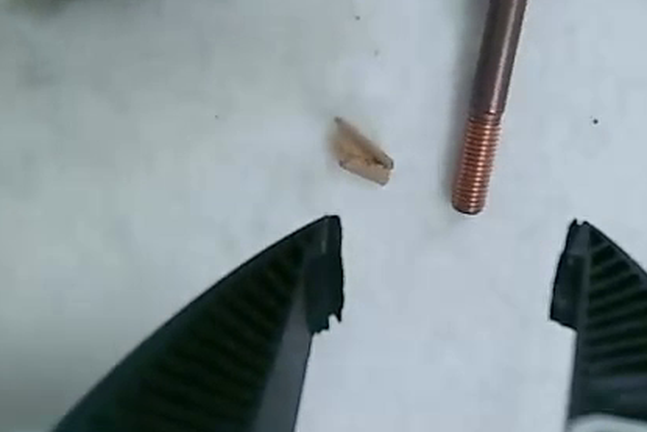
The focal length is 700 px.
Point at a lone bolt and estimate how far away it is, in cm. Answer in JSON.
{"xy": [499, 70], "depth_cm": 18.8}
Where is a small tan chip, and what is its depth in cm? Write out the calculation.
Pixel: (362, 152)
Opposite edges: (332, 132), (387, 181)
Apparent span = sqrt((387 - 332)^2 + (181 - 132)^2) = 74 px
Physical span ≈ 2.1 cm
Depth = focal length * physical span / apparent span = 700 * 2.1 / 74 = 19.9 cm
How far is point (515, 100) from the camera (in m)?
0.199
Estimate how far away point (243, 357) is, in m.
0.095
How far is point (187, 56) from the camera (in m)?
0.192
